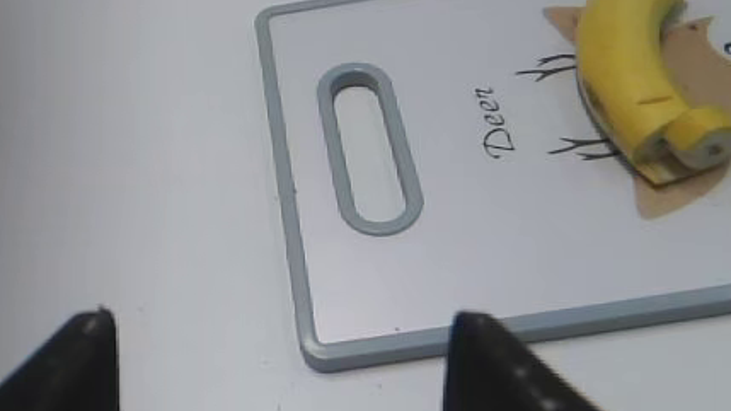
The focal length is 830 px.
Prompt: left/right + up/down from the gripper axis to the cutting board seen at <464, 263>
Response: Right by 0.085 m, down by 0.103 m

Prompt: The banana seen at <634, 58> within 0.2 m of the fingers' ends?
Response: No

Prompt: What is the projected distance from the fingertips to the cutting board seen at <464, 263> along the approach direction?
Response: Around 0.228 m

